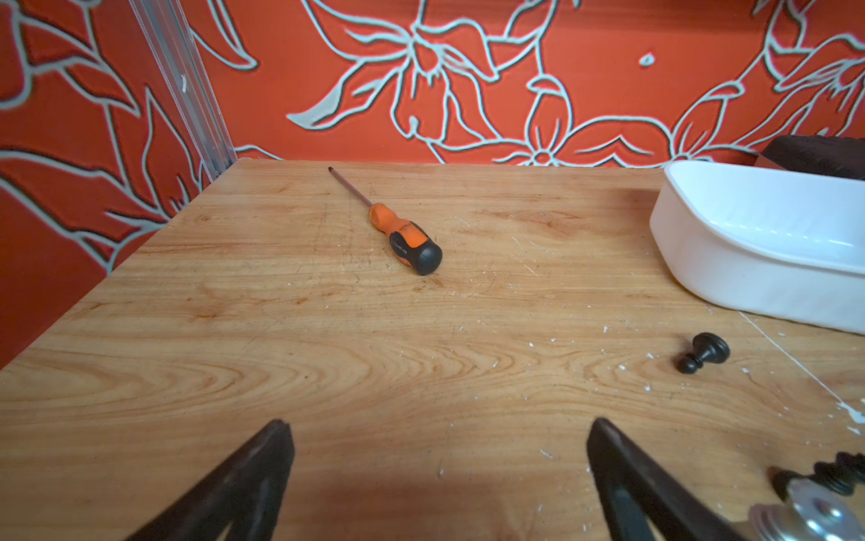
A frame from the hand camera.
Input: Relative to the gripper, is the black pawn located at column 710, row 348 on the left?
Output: Nope
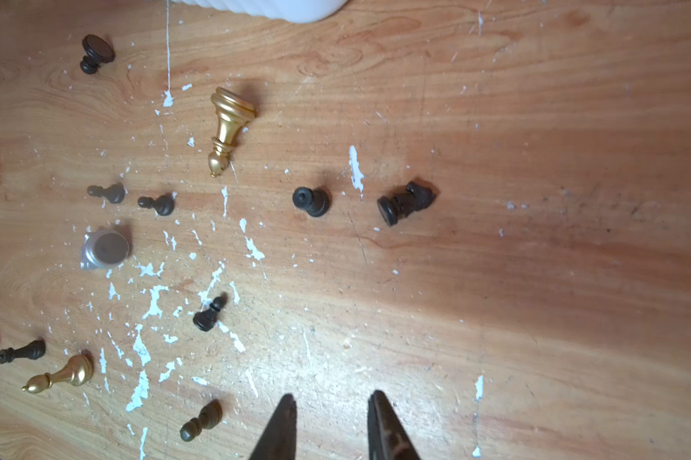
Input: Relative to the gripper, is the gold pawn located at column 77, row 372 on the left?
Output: Yep
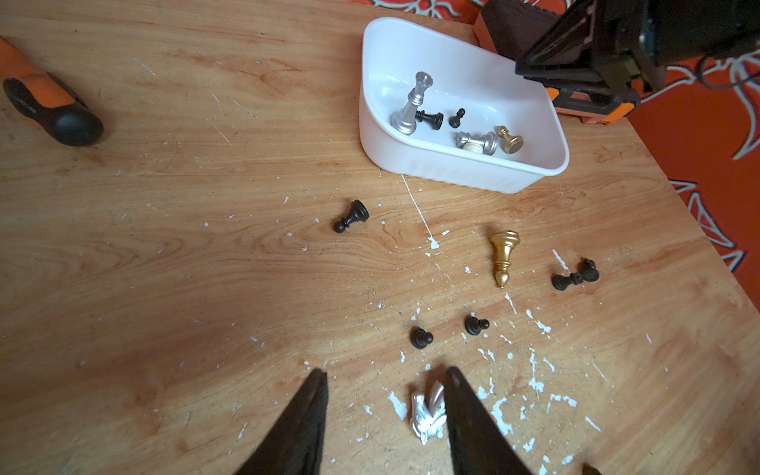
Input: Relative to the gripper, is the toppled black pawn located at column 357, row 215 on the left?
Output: Yep
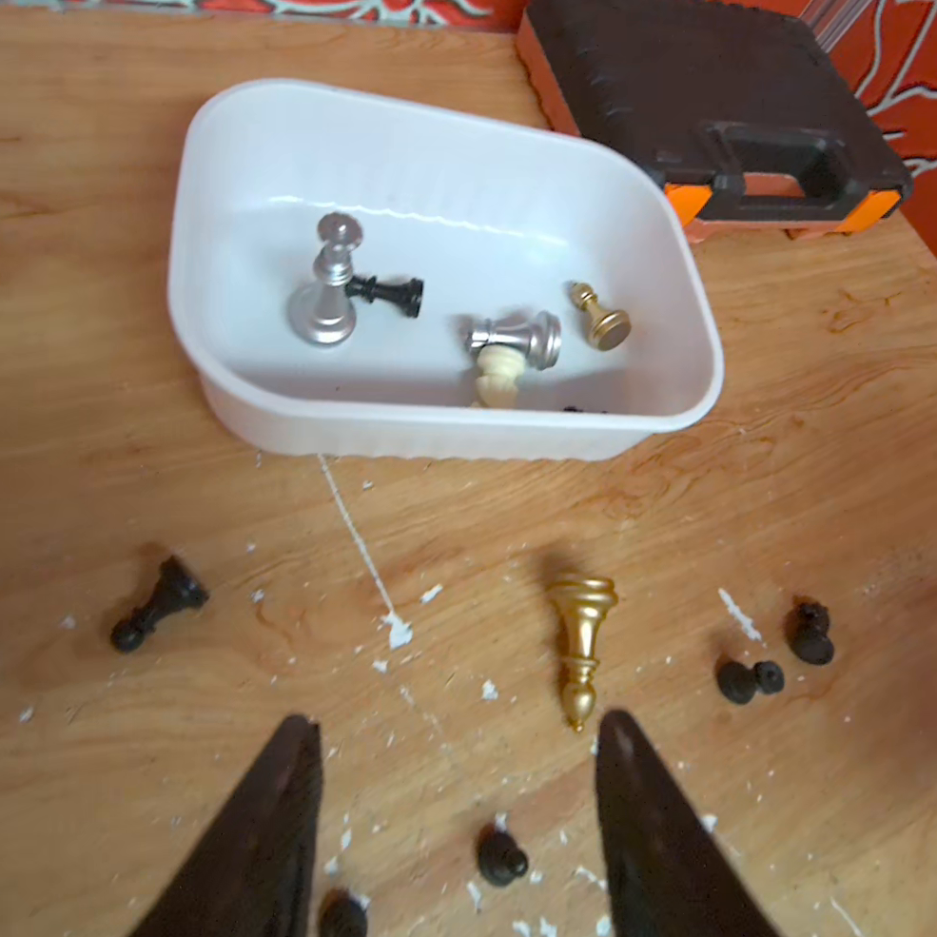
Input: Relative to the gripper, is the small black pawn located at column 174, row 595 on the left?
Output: Yep
